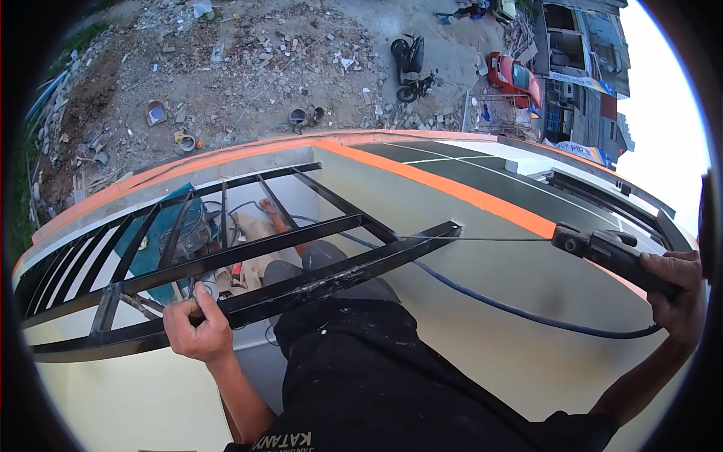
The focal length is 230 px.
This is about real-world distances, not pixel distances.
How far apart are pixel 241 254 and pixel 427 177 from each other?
47.1cm

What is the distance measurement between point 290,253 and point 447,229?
928 mm

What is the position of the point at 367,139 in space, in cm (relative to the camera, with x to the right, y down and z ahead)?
(2.9, -69.9, 175.7)

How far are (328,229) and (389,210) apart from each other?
0.195 metres

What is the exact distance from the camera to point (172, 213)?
2.766 ft

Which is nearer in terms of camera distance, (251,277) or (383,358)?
(383,358)

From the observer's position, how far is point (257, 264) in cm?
108.6

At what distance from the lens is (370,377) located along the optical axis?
0.842 feet

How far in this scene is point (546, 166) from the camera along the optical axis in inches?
60.56

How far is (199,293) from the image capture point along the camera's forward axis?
0.708 ft

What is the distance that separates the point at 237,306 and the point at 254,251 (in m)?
0.174

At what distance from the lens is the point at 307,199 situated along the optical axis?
4.244 feet

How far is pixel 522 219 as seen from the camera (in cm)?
36.8

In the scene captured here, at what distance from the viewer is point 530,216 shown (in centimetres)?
37.0

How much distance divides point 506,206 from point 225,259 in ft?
1.959

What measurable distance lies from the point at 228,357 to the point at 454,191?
20.69 inches

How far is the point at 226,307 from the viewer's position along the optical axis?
0.867 feet

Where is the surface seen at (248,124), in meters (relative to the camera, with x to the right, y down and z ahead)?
(-2.228, -1.983, 3.761)

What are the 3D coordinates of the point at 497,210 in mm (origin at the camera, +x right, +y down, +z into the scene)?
(264, -33, 405)
